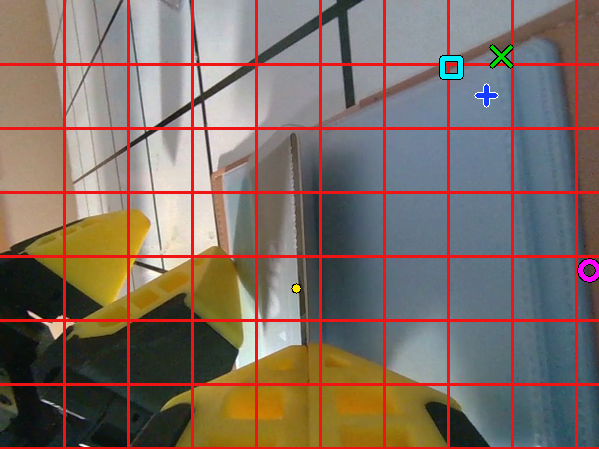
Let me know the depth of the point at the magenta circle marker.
2.6 inches
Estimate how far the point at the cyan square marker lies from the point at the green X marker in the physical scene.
0.5 inches
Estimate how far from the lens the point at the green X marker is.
2.9 inches
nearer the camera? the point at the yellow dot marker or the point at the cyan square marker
The point at the cyan square marker
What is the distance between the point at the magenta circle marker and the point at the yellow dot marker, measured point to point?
2.9 inches
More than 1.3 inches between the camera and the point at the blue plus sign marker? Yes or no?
Yes
